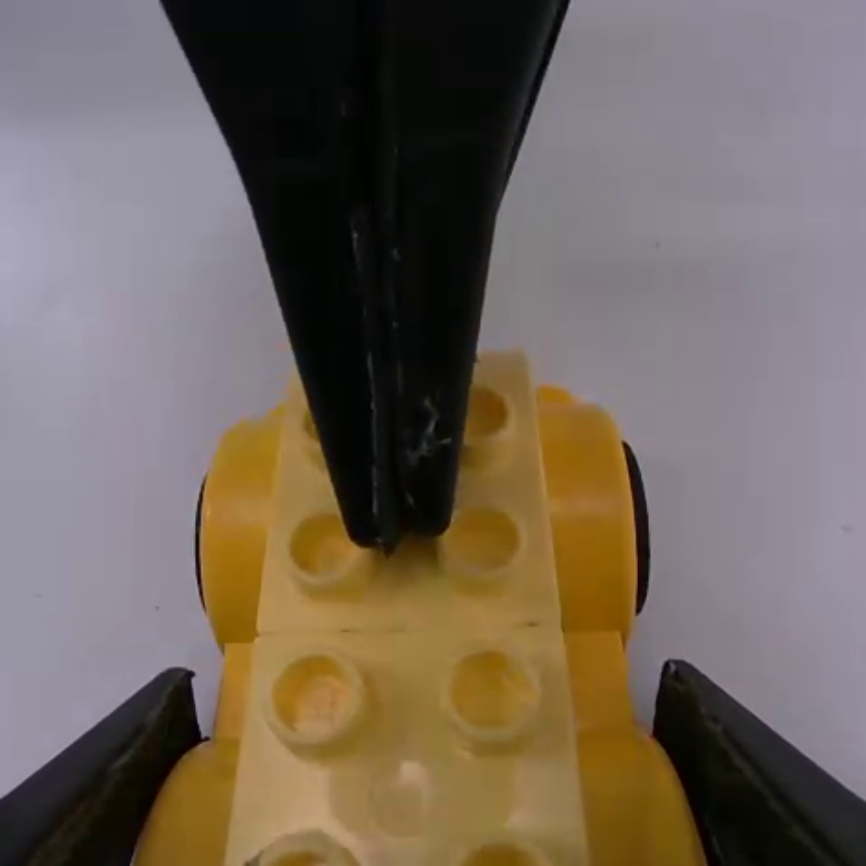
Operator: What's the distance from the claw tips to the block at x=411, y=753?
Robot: It's 0.027 metres.
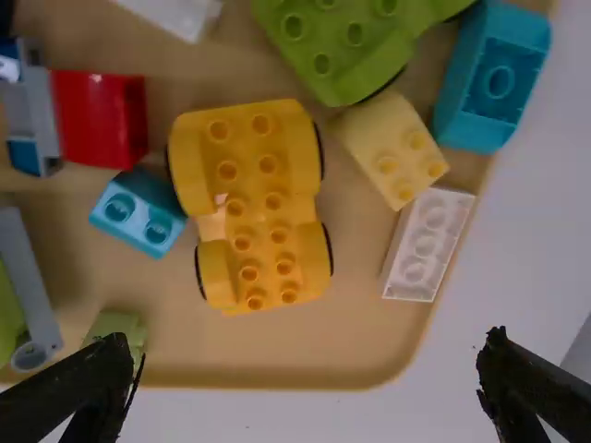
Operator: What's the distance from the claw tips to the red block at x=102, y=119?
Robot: It's 0.109 metres.
